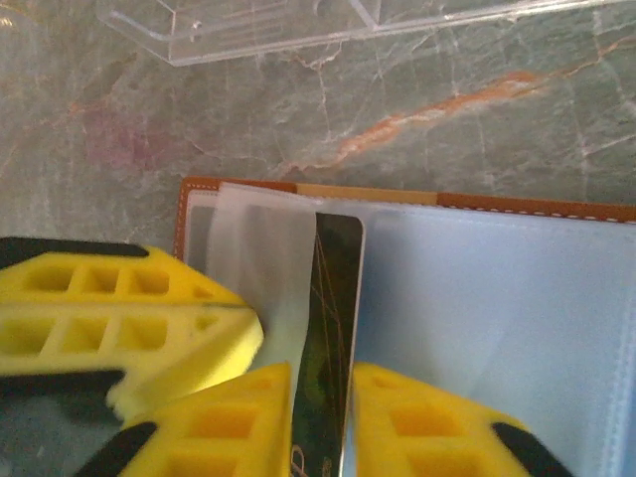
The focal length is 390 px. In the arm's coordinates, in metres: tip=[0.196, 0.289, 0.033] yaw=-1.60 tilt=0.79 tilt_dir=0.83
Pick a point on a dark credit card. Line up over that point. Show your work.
Dark credit card: pixel (336, 298)
Spot straight below the gripper: (323, 381)
Gap right in the picture ≈ 0.005 m
Gap up in the picture ≈ 0.020 m
Picture right, in the arm's axes = (cos(yaw), sin(yaw)) = (cos(-1.60), sin(-1.60)) = (-0.029, -1.000)
Picture up, in the arm's axes = (-sin(yaw), cos(yaw)) = (1.000, -0.029)
Move = gap right * picture right + gap up * picture up = 0.005 * (-0.029, -1.000) + 0.020 * (1.000, -0.029) = (0.020, -0.006) m
New position = tip + move = (0.196, 0.289) + (0.020, -0.006) = (0.216, 0.283) m
Distance to move = sqrt(0.020^2 + (-0.006)^2) = 0.021 m
Lined up to begin with (within 0.02 m)? 0.021 >= 0.02, so no
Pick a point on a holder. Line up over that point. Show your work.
Holder: pixel (298, 25)
Spot straight below the gripper: (323, 381)
Gap right in the picture ≈ -0.023 m
Gap up in the picture ≈ 0.102 m
Picture right, in the arm's axes = (cos(yaw), sin(yaw)) = (cos(-1.60), sin(-1.60)) = (-0.029, -1.000)
Picture up, in the arm's axes = (-sin(yaw), cos(yaw)) = (1.000, -0.029)
Move = gap right * picture right + gap up * picture up = -0.023 * (-0.029, -1.000) + 0.102 * (1.000, -0.029) = (0.103, 0.020) m
New position = tip + move = (0.196, 0.289) + (0.103, 0.020) = (0.299, 0.309) m
Distance to move = sqrt(0.103^2 + 0.020^2) = 0.105 m
Lined up to begin with (within 0.02 m)? 0.105 >= 0.02, so no
